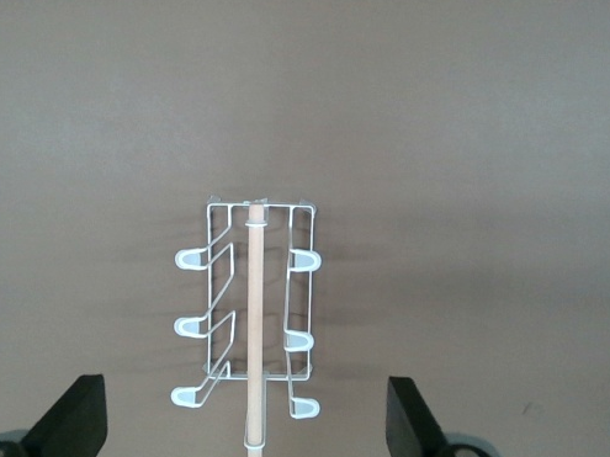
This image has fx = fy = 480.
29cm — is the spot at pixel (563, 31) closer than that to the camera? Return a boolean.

False

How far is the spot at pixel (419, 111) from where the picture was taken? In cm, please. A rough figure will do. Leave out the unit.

60

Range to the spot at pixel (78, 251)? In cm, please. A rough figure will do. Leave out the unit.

59

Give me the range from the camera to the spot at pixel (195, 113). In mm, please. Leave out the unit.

582

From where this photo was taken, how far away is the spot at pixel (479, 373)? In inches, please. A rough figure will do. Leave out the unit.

26

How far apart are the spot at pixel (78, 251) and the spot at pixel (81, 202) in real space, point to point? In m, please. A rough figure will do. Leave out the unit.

0.06

